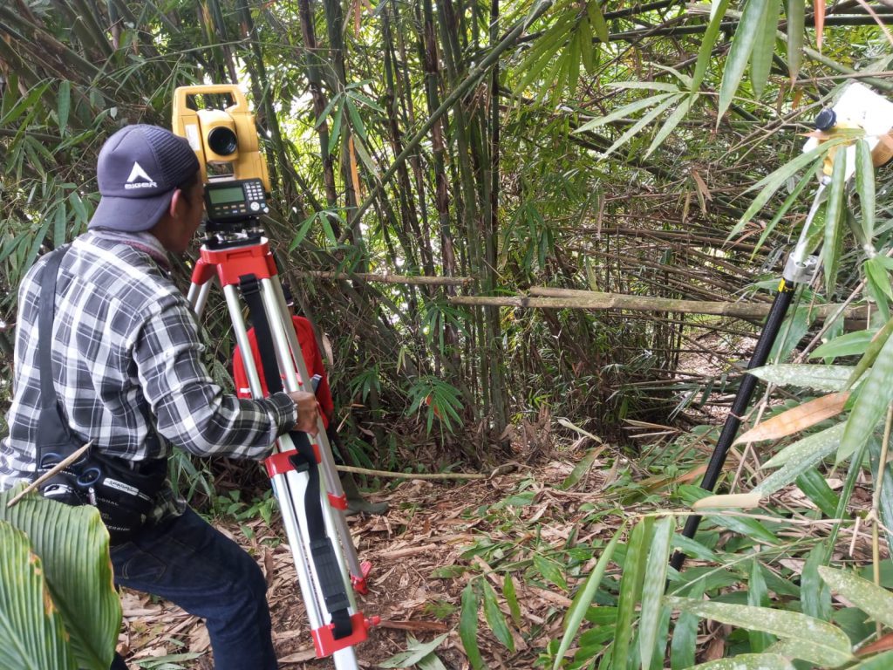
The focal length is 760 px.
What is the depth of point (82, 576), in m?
1.151
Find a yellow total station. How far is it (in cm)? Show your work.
Position in the image: (220, 134)
Edge pixels: (184, 85), (267, 192)
Apparent span = sqrt((267 - 184)^2 + (192 - 85)^2) = 135 px
Physical span ≈ 28.0 cm
Depth = focal length * physical span / apparent span = 760 * 28.0 / 135 = 157.6 cm
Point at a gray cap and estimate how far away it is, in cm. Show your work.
Position in the image: (140, 177)
Edge pixels: (105, 227), (172, 133)
Apparent span = sqrt((172 - 105)^2 + (227 - 133)^2) = 115 px
Physical span ≈ 22.2 cm
Depth = focal length * physical span / apparent span = 760 * 22.2 / 115 = 146.7 cm
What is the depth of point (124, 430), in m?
1.463
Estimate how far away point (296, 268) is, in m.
2.317
